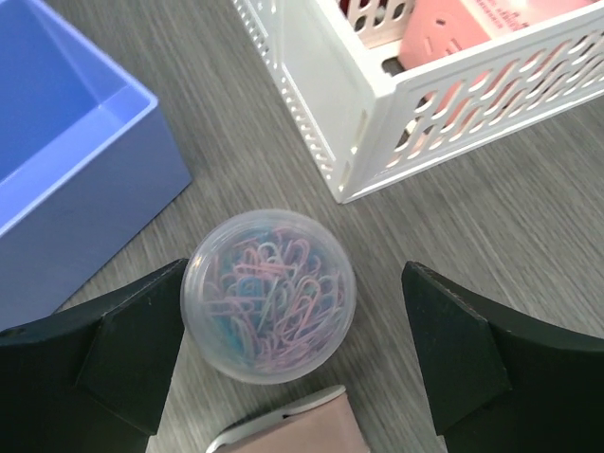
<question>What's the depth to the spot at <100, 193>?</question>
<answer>14 cm</answer>
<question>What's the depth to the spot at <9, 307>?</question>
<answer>14 cm</answer>
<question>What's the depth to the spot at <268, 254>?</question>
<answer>13 cm</answer>
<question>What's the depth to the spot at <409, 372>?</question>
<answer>17 cm</answer>
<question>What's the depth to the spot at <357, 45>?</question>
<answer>12 cm</answer>
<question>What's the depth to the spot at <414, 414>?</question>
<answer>16 cm</answer>
